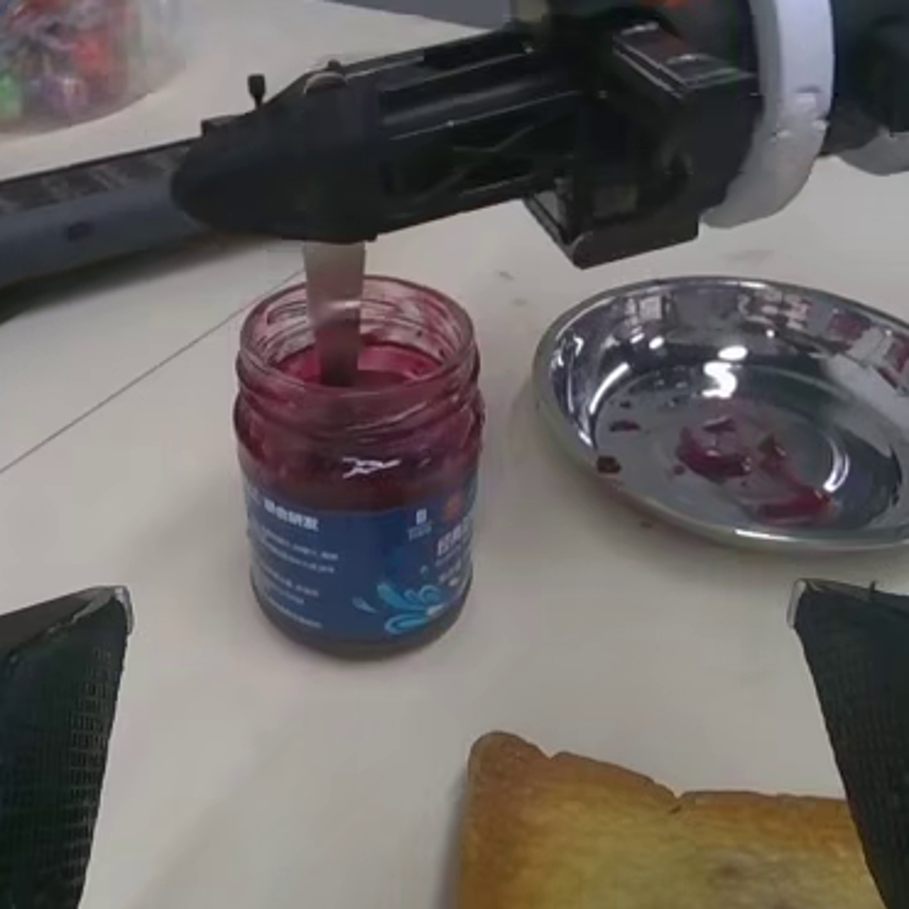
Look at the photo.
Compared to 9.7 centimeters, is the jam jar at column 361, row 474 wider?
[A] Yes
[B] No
[B]
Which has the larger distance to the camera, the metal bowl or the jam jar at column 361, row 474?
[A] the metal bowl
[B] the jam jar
[A]
